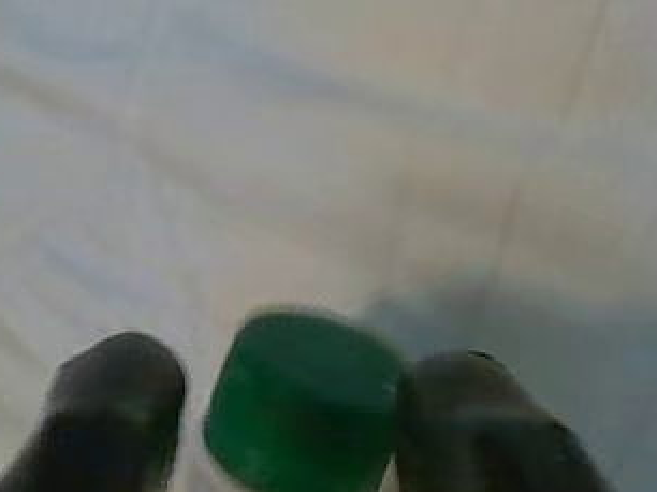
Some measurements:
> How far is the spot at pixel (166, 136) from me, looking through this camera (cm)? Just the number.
22.7
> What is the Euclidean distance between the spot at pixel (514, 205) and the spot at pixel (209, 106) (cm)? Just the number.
9.0
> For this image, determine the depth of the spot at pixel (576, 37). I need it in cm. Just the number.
14.1
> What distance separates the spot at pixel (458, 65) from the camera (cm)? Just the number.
15.7
